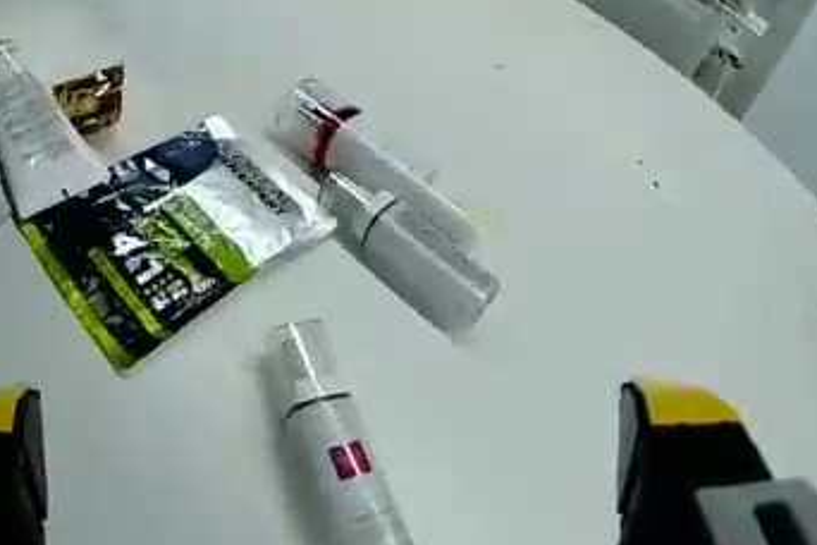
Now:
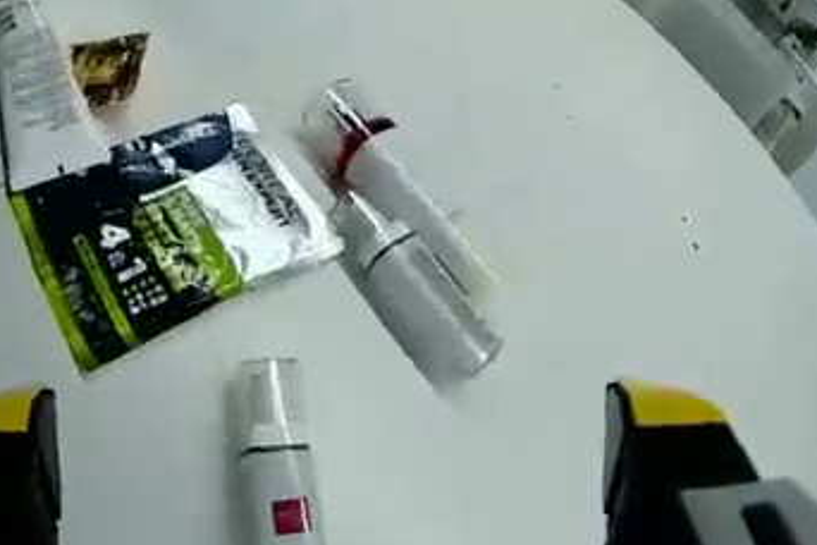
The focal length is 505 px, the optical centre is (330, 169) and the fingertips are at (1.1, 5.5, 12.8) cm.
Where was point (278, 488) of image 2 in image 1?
[329, 437]
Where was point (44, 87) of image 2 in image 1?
[35, 122]
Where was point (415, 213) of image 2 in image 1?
[395, 182]
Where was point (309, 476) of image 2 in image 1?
[356, 422]
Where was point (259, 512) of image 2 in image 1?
[315, 463]
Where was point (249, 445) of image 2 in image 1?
[293, 403]
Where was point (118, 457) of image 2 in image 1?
[168, 443]
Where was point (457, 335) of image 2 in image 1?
[455, 281]
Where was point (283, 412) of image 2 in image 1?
[315, 369]
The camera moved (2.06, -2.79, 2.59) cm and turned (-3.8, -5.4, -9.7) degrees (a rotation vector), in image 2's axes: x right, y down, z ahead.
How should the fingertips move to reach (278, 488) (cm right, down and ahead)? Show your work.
Same point in image 1: (329, 437)
Lens distortion: too large to triangulate
Depth ≈ 16.6 cm
Right of the camera ≈ -2.0 cm
Down from the camera ≈ 12.3 cm
Offset = (right, down, depth) - fingertips = (-2.0, 12.3, 16.6) - (1.1, 5.5, 12.8) = (-3.1, 6.8, 3.8) cm
Is that point where the fingertips would close? no
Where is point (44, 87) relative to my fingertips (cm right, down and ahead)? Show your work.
Same point in image 1: (35, 122)
Lens distortion: large, but it has little effect on this depth
Without the rotation = (35, 122) rotated by (3.8, 5.4, 9.7) degrees = (107, 48)
Parallax in x = 107 - 44 = 63 px
Pixels from centre = 107 - 330 = -223 px
Depth = (focal length · move right - pixels from centre · move ahead) / parallax = (505 · 2.06 - (-223) · 2.59) / 63 = (1040.3 - (-577.57)) / 63 = 1617.87 / 63 = 25.7 cm
Right of the camera ≈ -16.7 cm
Down from the camera ≈ -4.8 cm
Offset = (right, down, depth) - fingertips = (-16.7, -4.8, 25.7) - (1.1, 5.5, 12.8) = (-17.8, -10.3, 12.9) cm
Is that point where the fingertips would close? no
